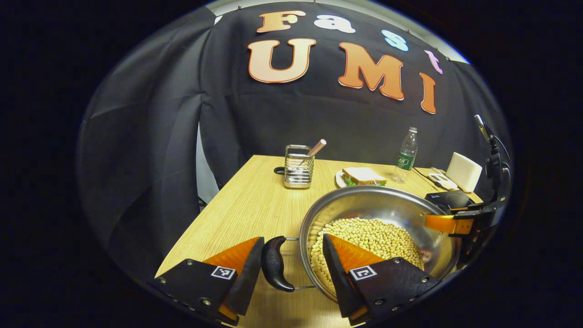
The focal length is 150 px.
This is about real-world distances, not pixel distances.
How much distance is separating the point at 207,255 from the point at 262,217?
141 millimetres

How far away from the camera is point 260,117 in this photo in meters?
0.628

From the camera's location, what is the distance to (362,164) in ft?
2.007

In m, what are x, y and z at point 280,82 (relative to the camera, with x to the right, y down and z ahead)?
(-0.046, -0.422, 0.541)

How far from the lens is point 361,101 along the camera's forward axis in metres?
0.545

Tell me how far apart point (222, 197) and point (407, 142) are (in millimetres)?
606

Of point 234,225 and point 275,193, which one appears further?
point 275,193

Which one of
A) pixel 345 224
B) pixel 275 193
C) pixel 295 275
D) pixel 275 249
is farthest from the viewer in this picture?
pixel 275 193

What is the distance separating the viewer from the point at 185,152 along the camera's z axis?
0.515 metres

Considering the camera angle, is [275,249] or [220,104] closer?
[275,249]

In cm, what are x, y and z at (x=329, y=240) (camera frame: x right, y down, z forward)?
(4.0, 8.5, 12.7)

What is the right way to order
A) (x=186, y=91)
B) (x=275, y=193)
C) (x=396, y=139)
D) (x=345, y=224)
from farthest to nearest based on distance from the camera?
(x=396, y=139), (x=186, y=91), (x=275, y=193), (x=345, y=224)

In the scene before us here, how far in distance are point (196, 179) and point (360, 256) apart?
0.783 metres

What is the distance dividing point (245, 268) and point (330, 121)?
649 millimetres

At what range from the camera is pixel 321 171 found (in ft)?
1.644

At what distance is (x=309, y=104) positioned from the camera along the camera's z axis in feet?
1.903

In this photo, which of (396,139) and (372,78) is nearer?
(372,78)

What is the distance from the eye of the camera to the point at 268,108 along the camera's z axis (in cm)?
60.4

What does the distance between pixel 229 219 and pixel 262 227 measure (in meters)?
0.069

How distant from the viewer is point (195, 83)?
461 millimetres

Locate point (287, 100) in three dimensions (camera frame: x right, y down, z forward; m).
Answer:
(-0.014, -0.327, 0.580)

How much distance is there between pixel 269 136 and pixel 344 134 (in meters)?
0.348

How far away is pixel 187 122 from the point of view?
498 mm
